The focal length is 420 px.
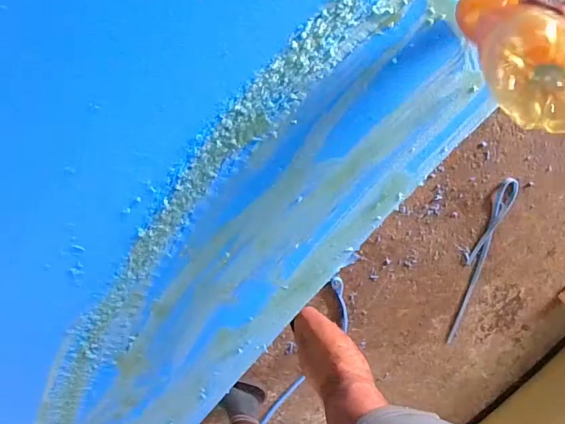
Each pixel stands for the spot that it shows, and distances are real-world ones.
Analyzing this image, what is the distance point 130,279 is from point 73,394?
0.754 ft

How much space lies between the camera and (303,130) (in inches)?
17.73

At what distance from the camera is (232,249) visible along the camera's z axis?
0.49 m

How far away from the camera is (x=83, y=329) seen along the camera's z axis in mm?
487

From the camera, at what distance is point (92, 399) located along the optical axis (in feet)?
1.77

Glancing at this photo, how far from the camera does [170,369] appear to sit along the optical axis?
548 millimetres

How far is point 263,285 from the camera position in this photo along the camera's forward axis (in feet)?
1.71

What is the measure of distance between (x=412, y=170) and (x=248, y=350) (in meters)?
0.32

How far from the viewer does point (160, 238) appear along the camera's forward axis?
0.47 meters

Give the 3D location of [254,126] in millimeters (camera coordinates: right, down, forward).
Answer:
(-32, -89, 438)

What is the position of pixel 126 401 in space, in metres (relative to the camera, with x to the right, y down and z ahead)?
(-0.253, 0.261, 0.556)

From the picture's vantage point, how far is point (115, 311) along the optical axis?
489 mm

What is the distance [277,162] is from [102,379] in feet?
1.26

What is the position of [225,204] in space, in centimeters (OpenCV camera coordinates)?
(-6.5, -0.9, 46.8)

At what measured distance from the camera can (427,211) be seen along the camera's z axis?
94.7 cm
